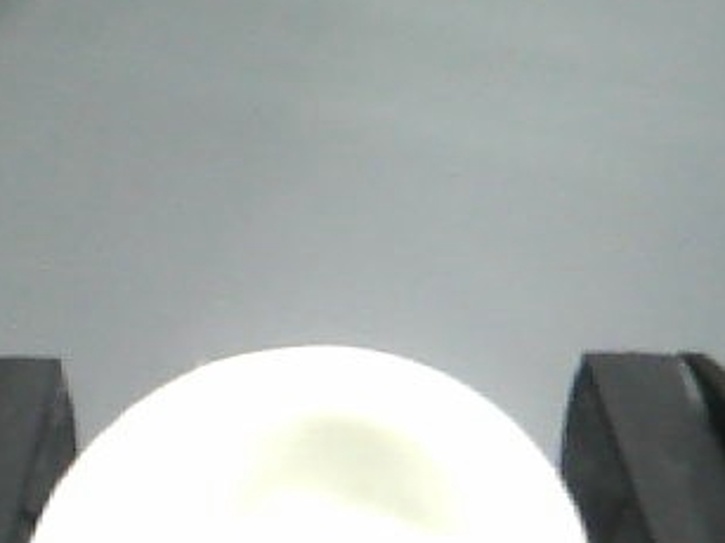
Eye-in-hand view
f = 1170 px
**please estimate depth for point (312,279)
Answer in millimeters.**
approx. 1644mm

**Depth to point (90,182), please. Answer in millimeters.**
approx. 1716mm

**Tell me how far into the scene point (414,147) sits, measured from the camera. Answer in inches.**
approx. 73.1in

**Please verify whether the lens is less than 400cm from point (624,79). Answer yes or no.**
yes

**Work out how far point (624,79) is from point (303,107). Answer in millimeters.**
approx. 580mm

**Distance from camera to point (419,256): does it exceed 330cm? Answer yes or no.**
no

